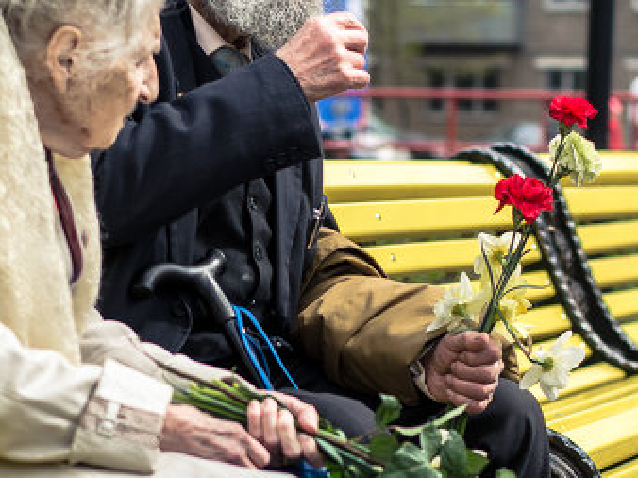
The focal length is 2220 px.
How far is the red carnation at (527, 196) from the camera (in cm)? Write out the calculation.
Edges: (493, 195), (553, 195)
Actual size ≈ 10.4 cm
Size in the image = 553 − 493 = 60 px
Depth = focal length × actual size / size in the image = 2220 × 10.4 / 60 = 384.8 cm
